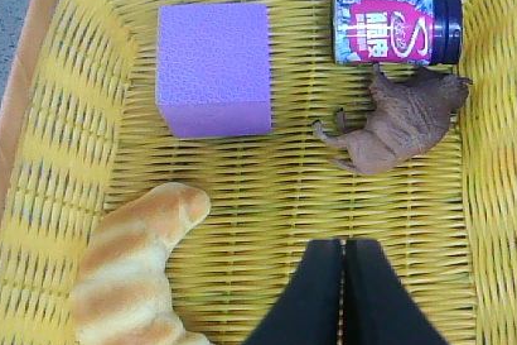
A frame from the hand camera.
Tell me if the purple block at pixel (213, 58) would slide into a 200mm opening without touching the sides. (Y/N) Y
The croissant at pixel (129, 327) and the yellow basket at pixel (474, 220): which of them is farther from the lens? the yellow basket
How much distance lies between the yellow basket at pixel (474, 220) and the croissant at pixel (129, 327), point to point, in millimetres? ~195mm
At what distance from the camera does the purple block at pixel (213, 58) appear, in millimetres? ~342mm
